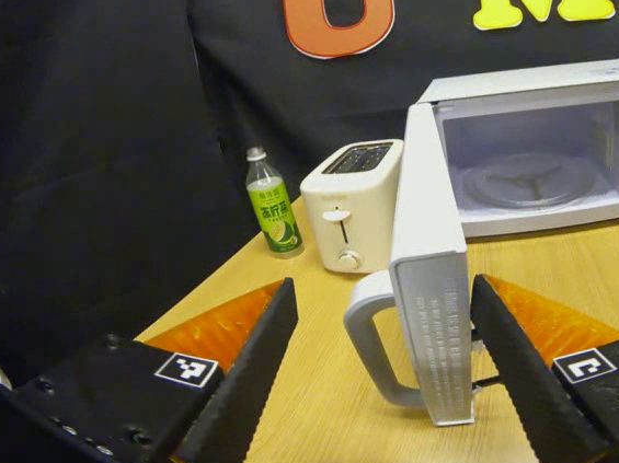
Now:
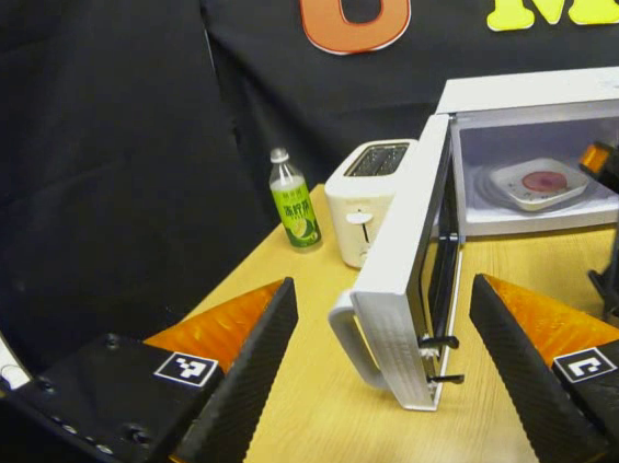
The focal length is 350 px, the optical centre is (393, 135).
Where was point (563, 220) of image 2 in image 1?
[560, 217]
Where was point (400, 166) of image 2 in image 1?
[382, 163]
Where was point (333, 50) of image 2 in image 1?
[317, 55]
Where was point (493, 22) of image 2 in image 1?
[480, 21]
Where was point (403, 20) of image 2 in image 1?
[387, 21]
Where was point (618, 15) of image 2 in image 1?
[608, 11]
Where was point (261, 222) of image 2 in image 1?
[243, 231]
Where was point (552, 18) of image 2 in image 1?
[541, 15]
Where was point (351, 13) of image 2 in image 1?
[334, 16]
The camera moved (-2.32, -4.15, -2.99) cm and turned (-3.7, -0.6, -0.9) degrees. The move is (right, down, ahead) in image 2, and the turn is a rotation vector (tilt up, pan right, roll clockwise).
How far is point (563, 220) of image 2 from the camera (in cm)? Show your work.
Same point in image 1: (560, 217)
Lens distortion: too large to triangulate
Estimated depth ≈ 51.0 cm
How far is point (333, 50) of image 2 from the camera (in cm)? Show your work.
Same point in image 1: (317, 55)
Lens distortion: too large to triangulate
Estimated depth ≈ 79.1 cm
